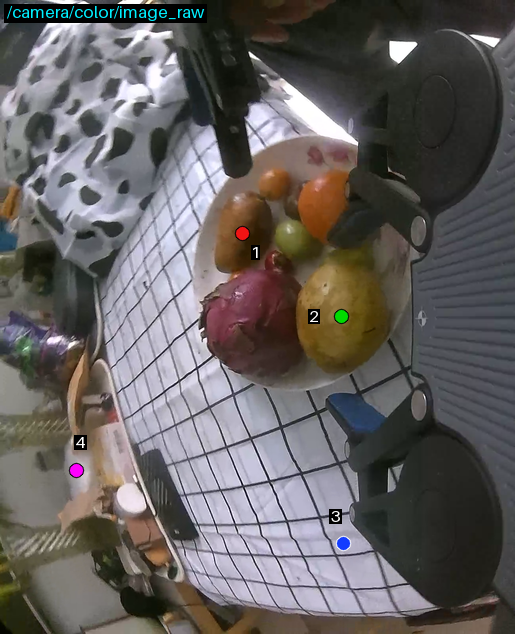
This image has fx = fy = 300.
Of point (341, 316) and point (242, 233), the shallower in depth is point (341, 316).
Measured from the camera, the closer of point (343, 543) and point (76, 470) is point (343, 543).
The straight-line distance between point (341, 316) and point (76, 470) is 57.7 centimeters.
